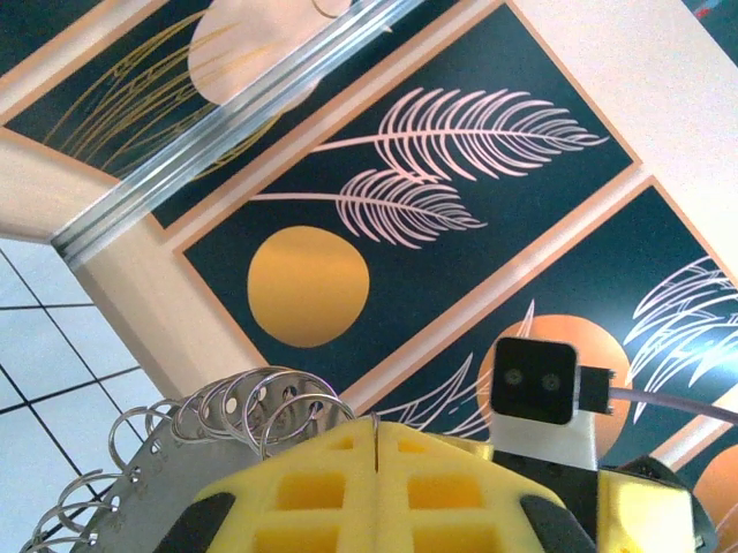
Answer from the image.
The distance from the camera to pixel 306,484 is 3in.
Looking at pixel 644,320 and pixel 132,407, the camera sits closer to pixel 132,407.
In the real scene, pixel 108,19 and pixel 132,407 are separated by 15in, point to point.
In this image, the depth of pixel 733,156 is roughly 26in.
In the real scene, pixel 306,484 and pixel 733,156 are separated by 33in, point to point.
